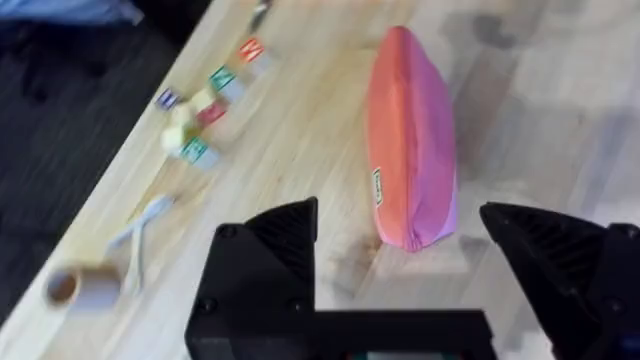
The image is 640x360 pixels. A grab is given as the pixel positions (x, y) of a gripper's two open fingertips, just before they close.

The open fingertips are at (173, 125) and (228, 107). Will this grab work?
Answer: Yes

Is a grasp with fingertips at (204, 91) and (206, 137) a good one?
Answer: Yes

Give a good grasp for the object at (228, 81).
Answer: [[192, 94], [208, 126]]

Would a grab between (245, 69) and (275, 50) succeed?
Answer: Yes

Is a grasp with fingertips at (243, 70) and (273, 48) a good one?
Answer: Yes

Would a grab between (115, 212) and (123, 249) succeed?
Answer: No

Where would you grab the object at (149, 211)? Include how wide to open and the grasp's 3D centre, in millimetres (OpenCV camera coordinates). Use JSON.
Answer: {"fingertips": [[138, 211], [146, 230]], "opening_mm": 31, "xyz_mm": [-233, 49, 486]}

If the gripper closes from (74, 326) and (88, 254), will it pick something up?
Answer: Yes

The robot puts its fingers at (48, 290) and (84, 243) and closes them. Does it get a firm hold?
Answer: No

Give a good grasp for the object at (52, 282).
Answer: [[75, 321], [89, 259]]

